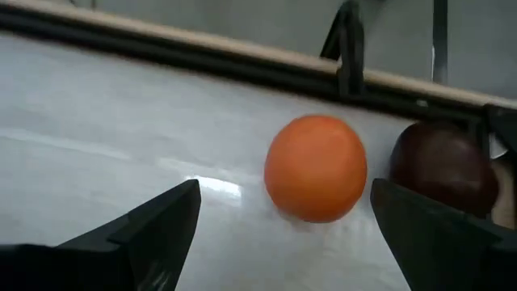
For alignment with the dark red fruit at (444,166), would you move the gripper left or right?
Right for the dark red fruit at (444,166).
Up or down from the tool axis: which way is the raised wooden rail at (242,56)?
The gripper should go up.
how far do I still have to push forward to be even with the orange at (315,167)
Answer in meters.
It's 0.062 meters.
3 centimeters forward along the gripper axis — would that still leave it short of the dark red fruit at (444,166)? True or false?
true
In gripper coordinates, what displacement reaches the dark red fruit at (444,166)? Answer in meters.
It's 0.119 meters to the right, 0.022 meters down and 0.072 meters forward in the gripper's frame.
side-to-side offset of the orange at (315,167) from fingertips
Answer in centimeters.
Probably 2.5 centimeters to the right.
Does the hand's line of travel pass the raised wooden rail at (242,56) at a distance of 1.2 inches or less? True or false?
false
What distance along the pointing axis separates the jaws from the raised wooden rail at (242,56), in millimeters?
About 168 millimeters.
